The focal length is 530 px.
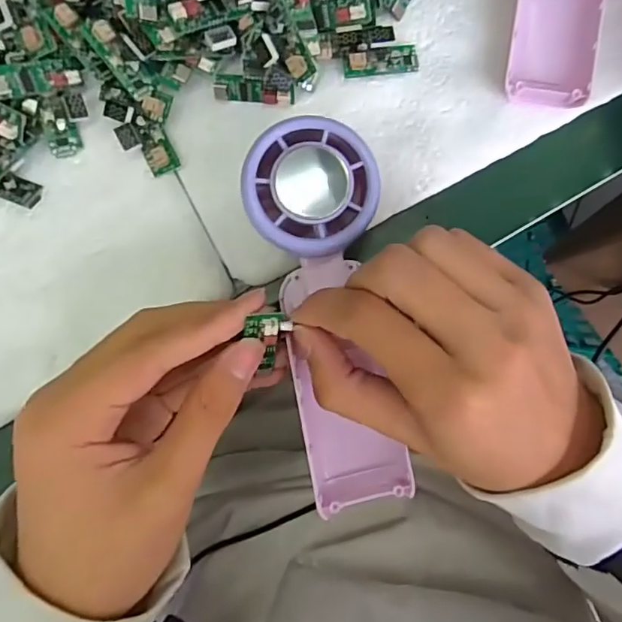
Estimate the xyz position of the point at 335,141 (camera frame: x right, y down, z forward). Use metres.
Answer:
(0.010, -0.070, 0.208)

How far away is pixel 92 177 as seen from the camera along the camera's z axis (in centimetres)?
26.9

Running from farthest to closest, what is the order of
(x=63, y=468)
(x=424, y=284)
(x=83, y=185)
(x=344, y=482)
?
(x=83, y=185) > (x=344, y=482) > (x=63, y=468) > (x=424, y=284)

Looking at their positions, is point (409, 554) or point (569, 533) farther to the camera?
point (409, 554)

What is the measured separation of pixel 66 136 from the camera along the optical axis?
0.263 m

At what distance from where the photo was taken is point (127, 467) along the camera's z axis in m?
0.209

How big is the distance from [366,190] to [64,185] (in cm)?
15.6

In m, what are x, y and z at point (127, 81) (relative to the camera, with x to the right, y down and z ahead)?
(-0.086, -0.110, 0.248)

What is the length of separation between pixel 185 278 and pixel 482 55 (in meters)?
0.191

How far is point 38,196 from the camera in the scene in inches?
10.50

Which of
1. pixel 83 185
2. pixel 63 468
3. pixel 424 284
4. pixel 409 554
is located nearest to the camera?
pixel 424 284

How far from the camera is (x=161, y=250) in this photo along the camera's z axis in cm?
26.8

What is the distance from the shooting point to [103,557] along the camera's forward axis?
209 mm

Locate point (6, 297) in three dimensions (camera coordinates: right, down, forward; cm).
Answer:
(-14.6, -0.9, 27.1)

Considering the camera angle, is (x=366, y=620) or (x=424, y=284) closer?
(x=424, y=284)

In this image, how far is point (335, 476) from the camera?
0.244m

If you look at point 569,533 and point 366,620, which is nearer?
point 569,533

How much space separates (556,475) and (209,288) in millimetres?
175

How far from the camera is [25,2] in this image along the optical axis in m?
0.241

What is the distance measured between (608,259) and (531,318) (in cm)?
33.2

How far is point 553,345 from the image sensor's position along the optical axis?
200 mm

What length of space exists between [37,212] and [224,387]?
0.136 meters

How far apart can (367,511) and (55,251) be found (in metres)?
0.226
